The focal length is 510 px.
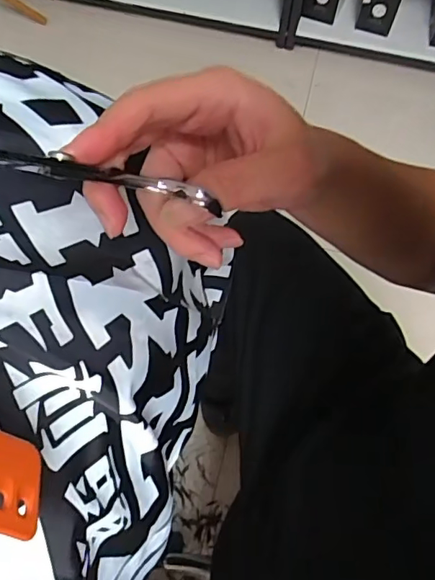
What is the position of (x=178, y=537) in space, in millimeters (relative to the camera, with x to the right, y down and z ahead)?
(-71, 448, 941)

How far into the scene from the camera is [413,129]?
62.99 inches

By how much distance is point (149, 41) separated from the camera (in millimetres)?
1495

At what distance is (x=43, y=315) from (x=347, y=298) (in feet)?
1.482

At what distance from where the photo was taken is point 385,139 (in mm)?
1622

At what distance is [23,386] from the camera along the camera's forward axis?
0.710 ft

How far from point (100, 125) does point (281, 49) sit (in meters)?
1.418

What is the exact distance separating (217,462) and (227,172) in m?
0.886

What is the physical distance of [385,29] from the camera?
4.656 ft

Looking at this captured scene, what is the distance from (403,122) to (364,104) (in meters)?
0.142

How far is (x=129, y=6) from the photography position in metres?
1.477

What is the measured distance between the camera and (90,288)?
0.240 m

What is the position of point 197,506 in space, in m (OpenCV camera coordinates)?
(-0.039, 0.408, 0.982)

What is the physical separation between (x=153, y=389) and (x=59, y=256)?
9.9 cm

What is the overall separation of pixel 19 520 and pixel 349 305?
0.489m

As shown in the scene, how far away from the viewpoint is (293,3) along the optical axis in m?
1.399

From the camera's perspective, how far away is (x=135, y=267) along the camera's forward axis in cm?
28.9

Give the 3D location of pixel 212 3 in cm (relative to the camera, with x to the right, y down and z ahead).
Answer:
(-1.5, -83.1, 147.5)
